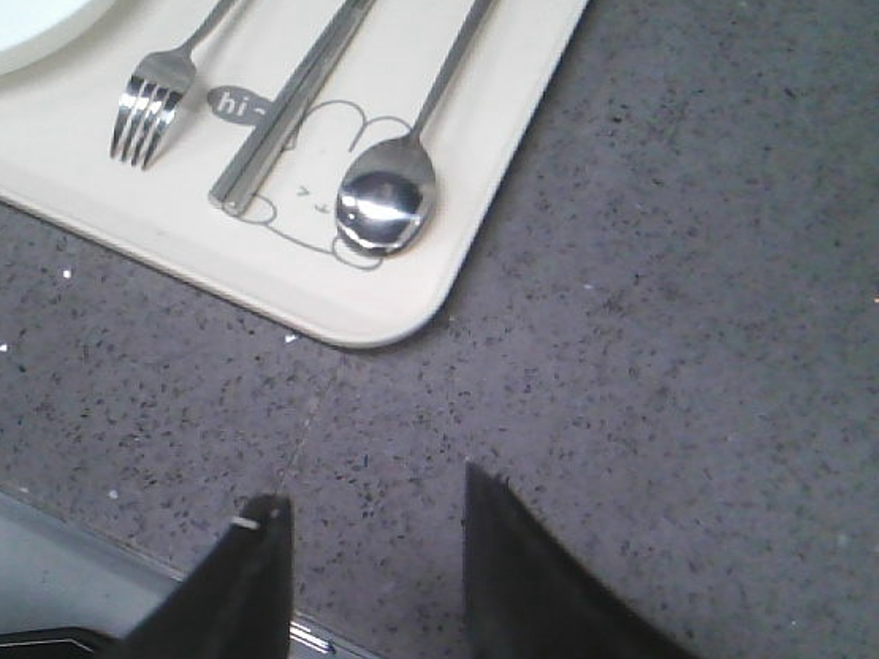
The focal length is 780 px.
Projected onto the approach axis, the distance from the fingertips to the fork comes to 23 cm.
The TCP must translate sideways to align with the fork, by 9 cm left.
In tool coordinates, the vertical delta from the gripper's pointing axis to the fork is 6 cm up.
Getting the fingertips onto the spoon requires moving 0 cm right, 2 cm up and 20 cm forward.
